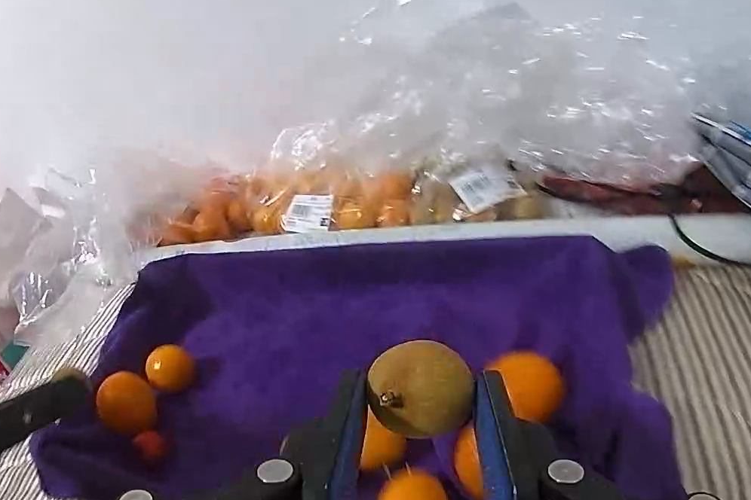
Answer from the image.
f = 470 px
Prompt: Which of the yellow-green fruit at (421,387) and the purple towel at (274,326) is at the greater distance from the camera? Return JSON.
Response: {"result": "purple towel"}

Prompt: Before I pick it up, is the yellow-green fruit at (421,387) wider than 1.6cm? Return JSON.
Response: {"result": true}

